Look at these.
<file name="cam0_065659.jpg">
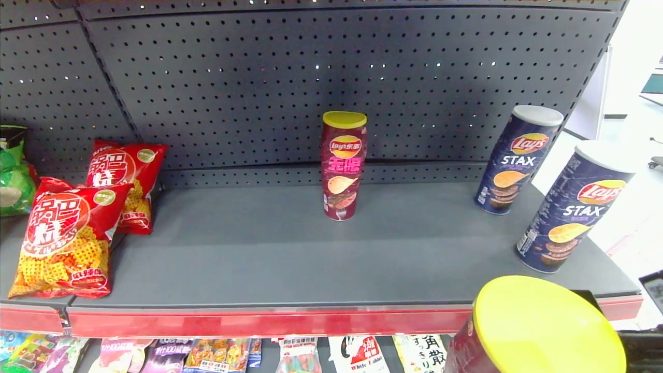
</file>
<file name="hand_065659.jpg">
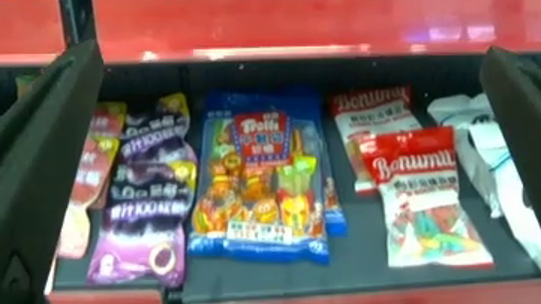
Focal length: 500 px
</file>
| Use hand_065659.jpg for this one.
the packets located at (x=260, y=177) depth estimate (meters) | 0.53 |
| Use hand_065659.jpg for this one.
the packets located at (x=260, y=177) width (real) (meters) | 0.13 |
